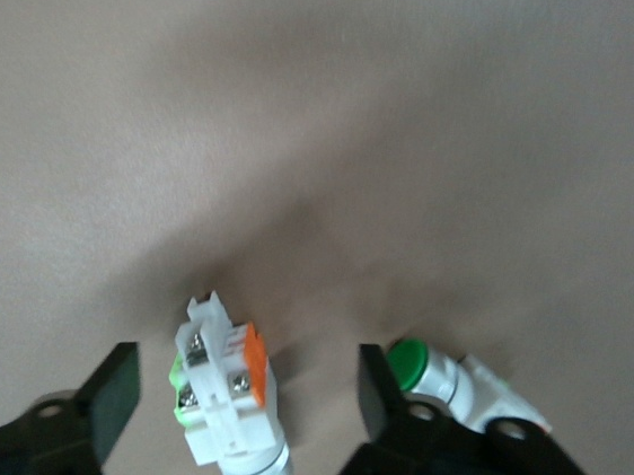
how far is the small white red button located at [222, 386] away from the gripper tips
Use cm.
1.9 centimetres
